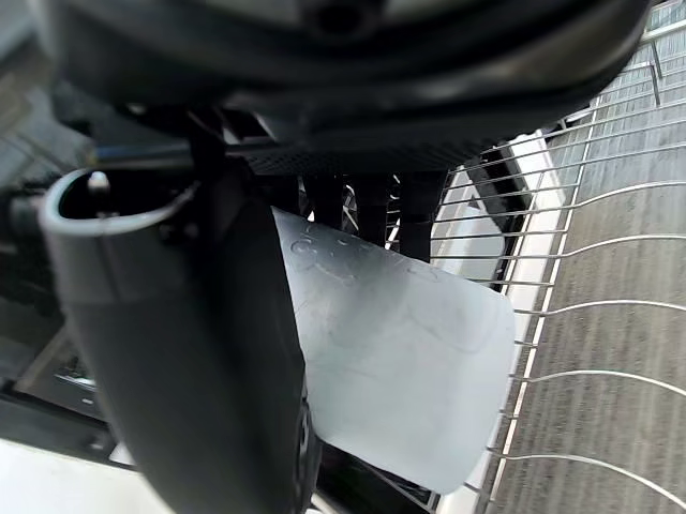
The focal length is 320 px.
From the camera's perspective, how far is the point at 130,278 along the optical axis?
1.69 inches

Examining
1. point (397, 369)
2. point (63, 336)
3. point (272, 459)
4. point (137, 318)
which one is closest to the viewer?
point (137, 318)

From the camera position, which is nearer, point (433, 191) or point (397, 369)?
point (397, 369)

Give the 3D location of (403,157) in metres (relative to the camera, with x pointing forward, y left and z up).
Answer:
(0.077, -0.013, 0.025)

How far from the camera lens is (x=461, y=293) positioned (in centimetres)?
9.4

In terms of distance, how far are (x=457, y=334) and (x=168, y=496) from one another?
7.3 centimetres

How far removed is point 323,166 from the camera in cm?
8.2

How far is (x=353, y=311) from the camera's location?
91 mm

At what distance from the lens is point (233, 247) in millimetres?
54

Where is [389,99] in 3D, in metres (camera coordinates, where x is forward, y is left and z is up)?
(0.047, -0.006, 0.024)

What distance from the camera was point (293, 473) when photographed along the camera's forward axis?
0.073 meters

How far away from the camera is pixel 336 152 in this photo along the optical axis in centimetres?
7.1

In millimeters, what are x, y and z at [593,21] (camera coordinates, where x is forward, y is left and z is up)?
(41, -31, 31)

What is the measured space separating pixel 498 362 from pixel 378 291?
0.037 metres

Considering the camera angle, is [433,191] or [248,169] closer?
[248,169]

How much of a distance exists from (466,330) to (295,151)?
2.52 inches

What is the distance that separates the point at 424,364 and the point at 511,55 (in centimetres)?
7.0

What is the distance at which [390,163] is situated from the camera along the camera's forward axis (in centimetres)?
8.1

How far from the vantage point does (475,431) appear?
8.4 centimetres

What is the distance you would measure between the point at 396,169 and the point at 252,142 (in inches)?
1.51

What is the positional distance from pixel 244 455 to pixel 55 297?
186mm

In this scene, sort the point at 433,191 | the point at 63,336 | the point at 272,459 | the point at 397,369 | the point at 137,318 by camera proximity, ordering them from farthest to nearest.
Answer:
the point at 63,336
the point at 433,191
the point at 397,369
the point at 272,459
the point at 137,318
